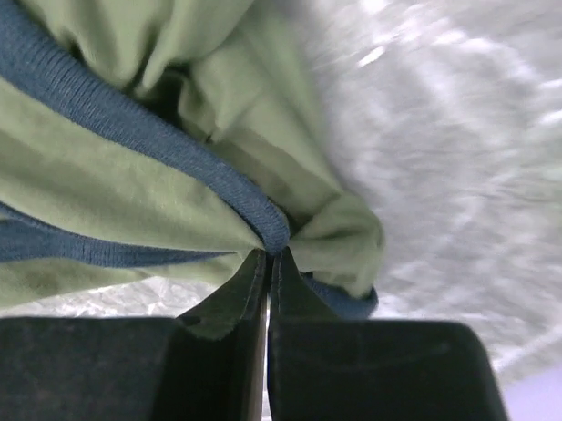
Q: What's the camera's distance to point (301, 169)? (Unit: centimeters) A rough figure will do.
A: 15cm
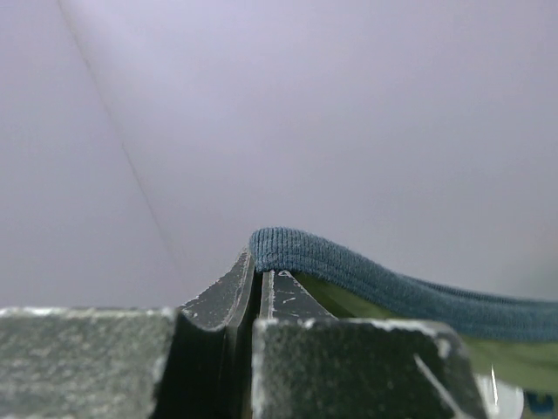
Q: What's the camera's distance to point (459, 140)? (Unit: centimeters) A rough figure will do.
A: 63cm
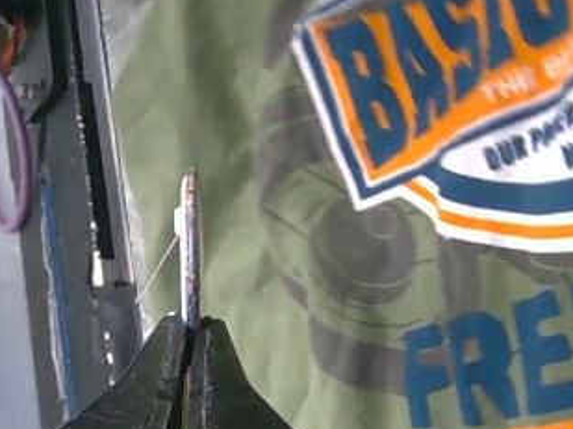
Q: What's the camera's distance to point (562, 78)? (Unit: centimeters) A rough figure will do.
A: 17cm
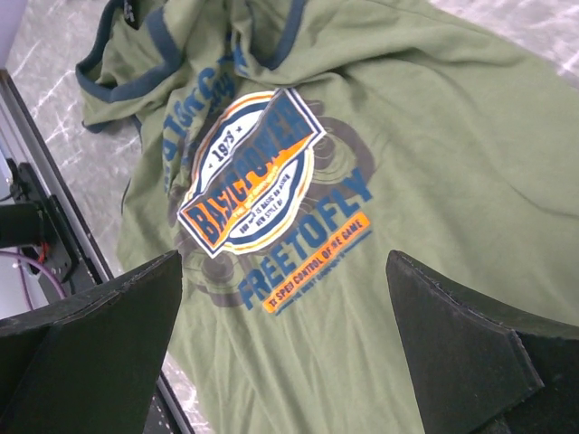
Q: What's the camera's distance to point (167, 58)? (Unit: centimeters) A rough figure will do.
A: 30cm
